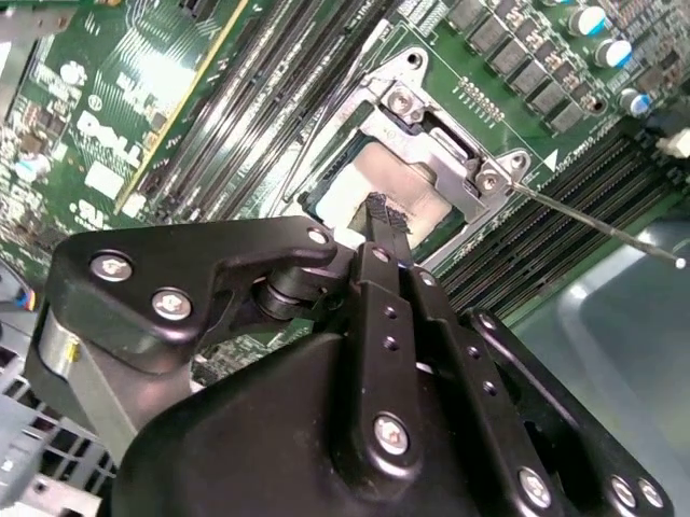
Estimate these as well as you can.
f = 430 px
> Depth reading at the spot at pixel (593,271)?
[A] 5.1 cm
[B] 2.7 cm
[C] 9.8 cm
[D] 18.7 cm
D
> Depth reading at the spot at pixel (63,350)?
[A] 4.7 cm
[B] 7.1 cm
B
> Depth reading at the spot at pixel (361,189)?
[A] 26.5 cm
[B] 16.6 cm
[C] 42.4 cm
B
